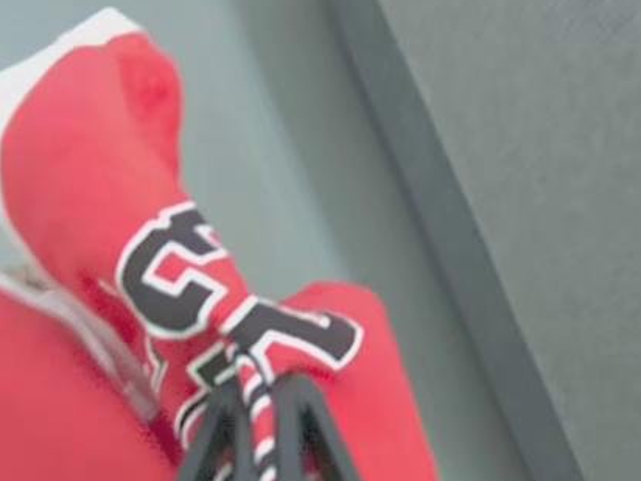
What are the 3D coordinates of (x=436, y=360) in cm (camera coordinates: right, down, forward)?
(7.7, 8.2, 52.3)

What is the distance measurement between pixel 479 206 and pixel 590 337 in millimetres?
101

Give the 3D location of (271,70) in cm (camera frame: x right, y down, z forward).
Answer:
(-3.7, -12.1, 55.0)

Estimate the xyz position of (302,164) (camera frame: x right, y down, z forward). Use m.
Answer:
(-0.014, -0.052, 0.532)

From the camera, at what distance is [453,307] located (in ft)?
1.78

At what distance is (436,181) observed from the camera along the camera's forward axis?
1.688 ft

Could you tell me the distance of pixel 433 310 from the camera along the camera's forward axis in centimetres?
53.5

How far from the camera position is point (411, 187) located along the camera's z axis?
1.810ft

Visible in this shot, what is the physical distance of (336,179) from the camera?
0.54 m

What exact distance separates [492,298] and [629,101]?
0.16 meters

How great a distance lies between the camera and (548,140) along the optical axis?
1.374ft

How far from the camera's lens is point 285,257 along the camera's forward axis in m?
0.50

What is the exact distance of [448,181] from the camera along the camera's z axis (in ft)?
1.64

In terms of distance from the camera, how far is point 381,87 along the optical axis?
545mm
